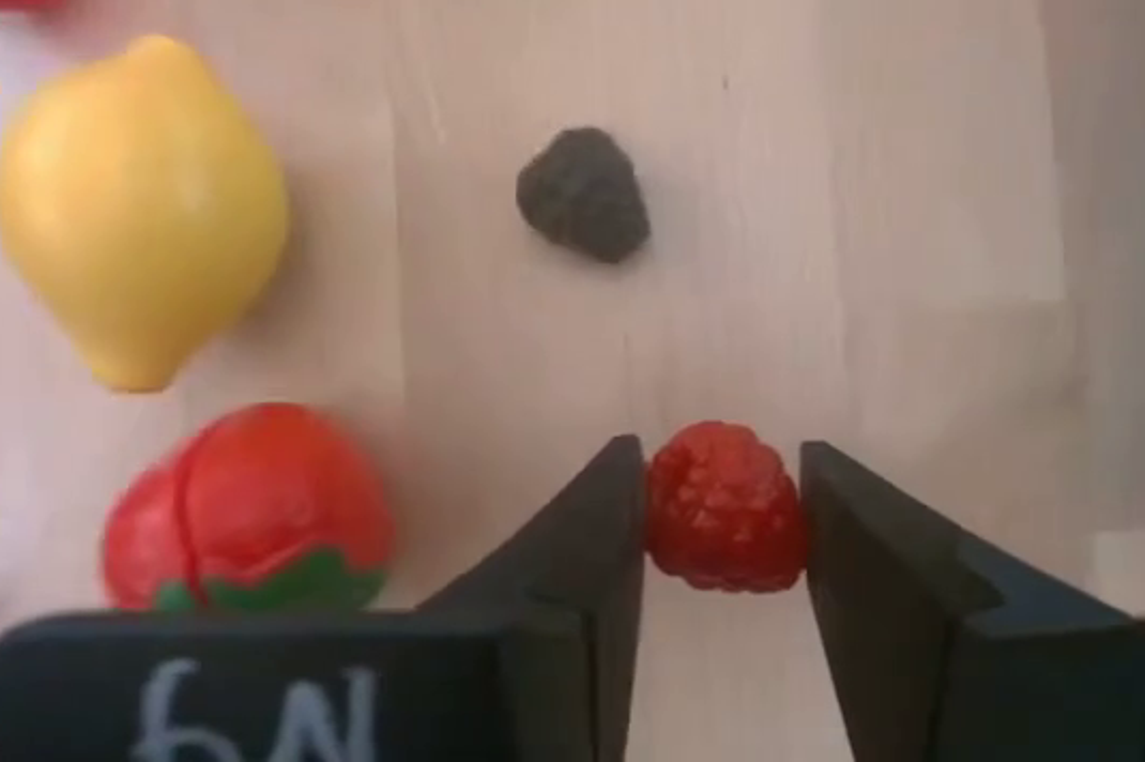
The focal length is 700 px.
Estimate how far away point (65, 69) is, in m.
0.152
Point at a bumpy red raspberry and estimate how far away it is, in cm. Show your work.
Pixel: (722, 508)
Edge pixels: (726, 422), (726, 591)
Size in pixels = 591 − 422 = 169 px
Real size ≈ 2.4 cm
Depth = focal length × real size ÷ size in pixels = 700 × 2.4 ÷ 169 = 9.9 cm
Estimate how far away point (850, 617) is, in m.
0.082
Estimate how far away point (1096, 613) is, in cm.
6.0
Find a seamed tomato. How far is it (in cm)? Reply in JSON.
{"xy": [249, 506], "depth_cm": 10.8}
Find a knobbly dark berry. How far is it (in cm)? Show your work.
Pixel: (583, 193)
Edge pixels: (541, 149), (636, 252)
Size in pixels = √((636 − 541)² + (252 − 149)²) = 140 px
Real size ≈ 2.6 cm
Depth = focal length × real size ÷ size in pixels = 700 × 2.6 ÷ 140 = 13.0 cm
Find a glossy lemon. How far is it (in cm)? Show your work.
Pixel: (133, 210)
Edge pixels: (32, 288), (253, 124)
Size in pixels = √((253 − 32)² + (288 − 124)²) = 275 px
Real size ≈ 4.5 cm
Depth = focal length × real size ÷ size in pixels = 700 × 4.5 ÷ 275 = 11.5 cm
